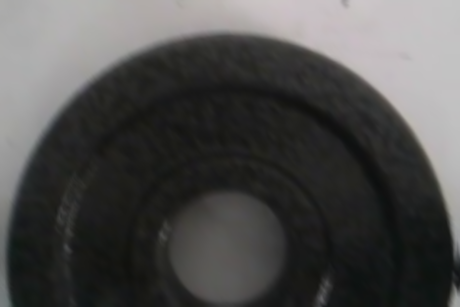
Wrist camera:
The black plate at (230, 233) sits 13 millimetres from the gripper's fingertips.
